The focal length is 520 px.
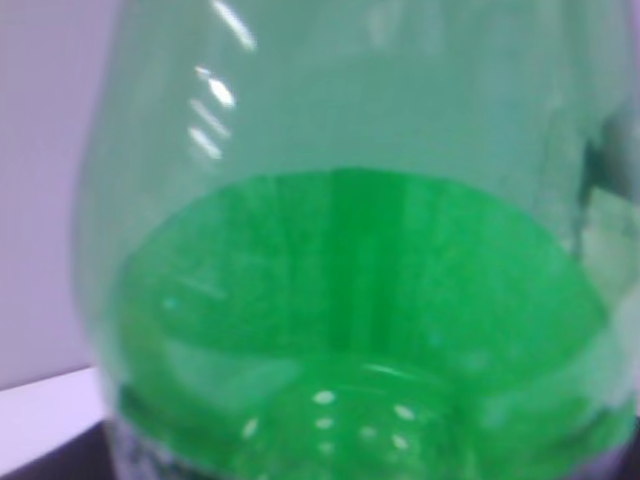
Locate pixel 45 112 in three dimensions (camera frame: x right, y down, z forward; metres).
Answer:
(-0.125, -0.058, 0.240)

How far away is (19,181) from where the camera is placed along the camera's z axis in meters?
0.245

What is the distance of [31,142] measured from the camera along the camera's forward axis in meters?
0.242

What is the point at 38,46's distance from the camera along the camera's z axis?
0.232 meters

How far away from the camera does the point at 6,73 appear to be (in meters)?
0.230

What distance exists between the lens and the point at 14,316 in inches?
10.49

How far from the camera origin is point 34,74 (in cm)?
23.4

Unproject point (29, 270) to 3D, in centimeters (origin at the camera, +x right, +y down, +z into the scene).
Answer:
(-14.3, 1.5, 26.2)

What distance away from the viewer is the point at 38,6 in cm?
22.6

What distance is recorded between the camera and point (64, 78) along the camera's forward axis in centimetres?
24.1

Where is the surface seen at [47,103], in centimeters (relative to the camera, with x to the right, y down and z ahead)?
(-12.4, -6.2, 24.0)

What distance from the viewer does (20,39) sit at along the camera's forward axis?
0.228m
